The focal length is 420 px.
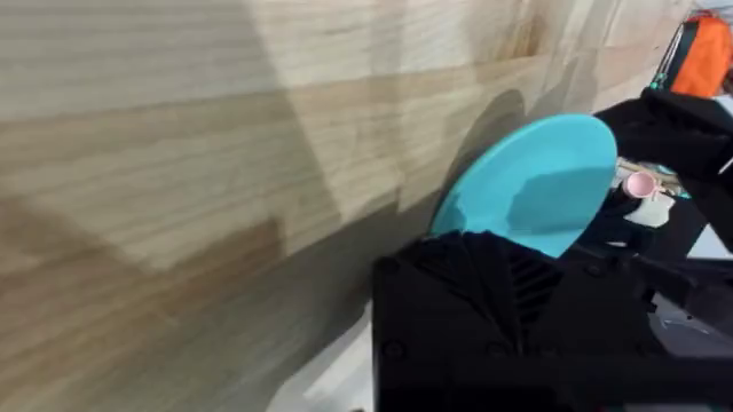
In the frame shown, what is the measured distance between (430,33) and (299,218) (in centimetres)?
6.9

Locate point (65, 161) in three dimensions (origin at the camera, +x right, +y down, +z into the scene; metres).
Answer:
(-0.045, -0.007, 0.063)

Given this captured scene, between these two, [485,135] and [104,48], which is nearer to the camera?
[104,48]

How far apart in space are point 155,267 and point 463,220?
15.2 centimetres

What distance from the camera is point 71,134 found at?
6.2 centimetres

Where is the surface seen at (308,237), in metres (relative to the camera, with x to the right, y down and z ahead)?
(-0.016, 0.008, 0.121)

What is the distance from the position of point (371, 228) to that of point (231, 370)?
0.064 metres

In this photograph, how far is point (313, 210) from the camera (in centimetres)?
11.8

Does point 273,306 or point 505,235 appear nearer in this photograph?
point 273,306

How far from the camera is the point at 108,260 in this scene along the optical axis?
75mm

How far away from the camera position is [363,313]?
17.6 cm

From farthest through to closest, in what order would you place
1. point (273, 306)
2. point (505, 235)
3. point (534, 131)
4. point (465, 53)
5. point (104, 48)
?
point (505, 235) > point (534, 131) > point (465, 53) > point (273, 306) > point (104, 48)

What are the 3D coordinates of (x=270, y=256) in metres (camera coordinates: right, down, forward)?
(-0.025, 0.012, 0.111)

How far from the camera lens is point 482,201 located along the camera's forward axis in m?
0.205

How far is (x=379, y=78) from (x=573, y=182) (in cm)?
14.0

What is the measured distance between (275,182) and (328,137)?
0.019m

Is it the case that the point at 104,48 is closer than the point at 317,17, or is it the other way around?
the point at 104,48

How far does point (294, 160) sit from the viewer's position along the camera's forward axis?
103 millimetres

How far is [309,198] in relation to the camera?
0.375 feet

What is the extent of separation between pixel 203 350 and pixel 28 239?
5.3cm

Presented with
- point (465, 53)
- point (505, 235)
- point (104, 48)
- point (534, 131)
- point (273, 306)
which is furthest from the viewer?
point (505, 235)

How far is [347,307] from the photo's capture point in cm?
16.2

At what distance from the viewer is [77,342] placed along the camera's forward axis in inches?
3.03
